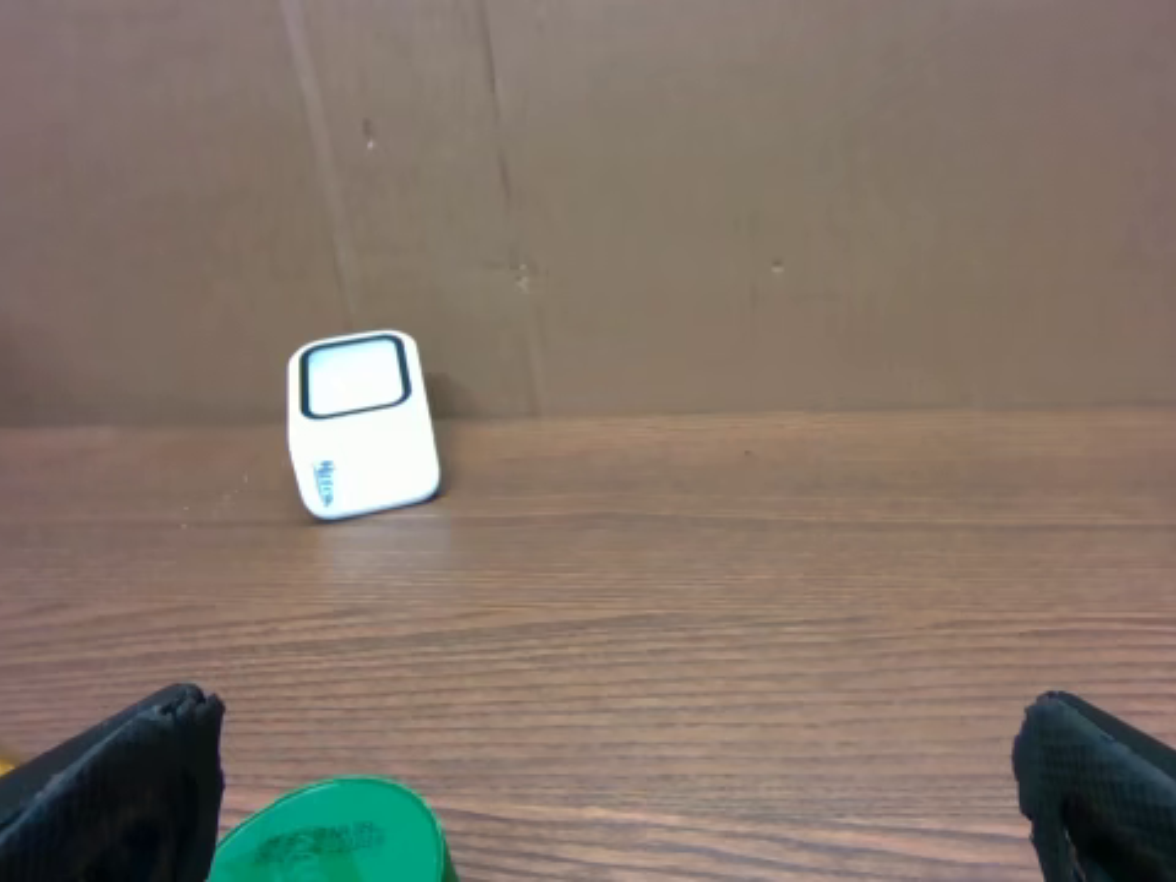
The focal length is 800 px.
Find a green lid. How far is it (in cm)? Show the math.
Position in the image: (349, 831)
Edges: (236, 829), (439, 829)
Size in the image = 439 - 236 = 203 px
True size ≈ 5.5 cm
Distance = focal length · true size / size in the image = 800 · 5.5 / 203 = 21.7 cm
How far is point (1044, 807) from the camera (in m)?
0.09
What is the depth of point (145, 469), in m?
0.62
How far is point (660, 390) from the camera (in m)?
0.63
